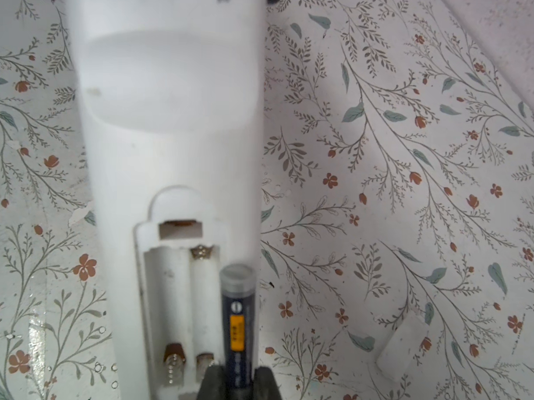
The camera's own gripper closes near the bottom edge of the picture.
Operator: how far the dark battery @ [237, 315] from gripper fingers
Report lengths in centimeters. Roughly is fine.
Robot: 3
